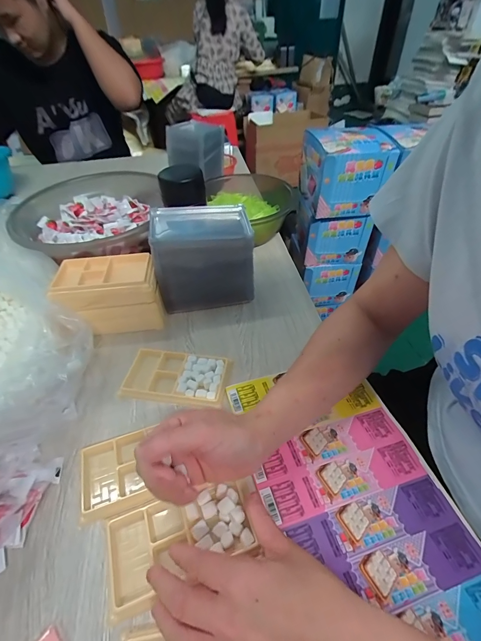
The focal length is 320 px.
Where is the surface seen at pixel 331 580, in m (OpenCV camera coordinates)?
(0.062, 0.177, 0.216)

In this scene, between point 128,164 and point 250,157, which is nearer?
point 128,164

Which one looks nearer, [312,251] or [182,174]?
[182,174]

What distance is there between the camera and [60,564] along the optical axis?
287 mm

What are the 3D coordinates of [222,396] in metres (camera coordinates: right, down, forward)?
(-0.022, 0.094, 0.392)

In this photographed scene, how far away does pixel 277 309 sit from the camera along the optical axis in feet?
1.680

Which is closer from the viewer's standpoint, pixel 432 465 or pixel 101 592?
pixel 101 592

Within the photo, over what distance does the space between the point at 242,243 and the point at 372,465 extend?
312 millimetres

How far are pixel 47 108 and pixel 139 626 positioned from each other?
145.4cm

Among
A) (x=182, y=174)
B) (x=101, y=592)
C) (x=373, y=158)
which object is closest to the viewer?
(x=101, y=592)

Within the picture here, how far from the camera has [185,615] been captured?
0.703 ft

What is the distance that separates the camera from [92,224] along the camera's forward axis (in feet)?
2.055

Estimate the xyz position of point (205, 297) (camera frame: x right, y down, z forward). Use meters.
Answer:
(-0.053, -0.035, 0.489)

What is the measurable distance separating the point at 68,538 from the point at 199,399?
180 millimetres

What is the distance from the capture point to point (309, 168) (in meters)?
0.705

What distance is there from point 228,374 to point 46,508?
0.782 feet

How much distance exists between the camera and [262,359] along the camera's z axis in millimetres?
440

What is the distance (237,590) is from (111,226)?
62.6 cm

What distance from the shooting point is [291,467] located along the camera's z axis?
331 millimetres

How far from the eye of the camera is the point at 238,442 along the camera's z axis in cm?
25.7

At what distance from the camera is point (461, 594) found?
25.5cm

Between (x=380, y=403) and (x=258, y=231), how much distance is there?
1.199 ft

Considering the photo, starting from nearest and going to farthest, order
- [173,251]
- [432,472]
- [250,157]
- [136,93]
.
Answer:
[432,472] → [173,251] → [136,93] → [250,157]
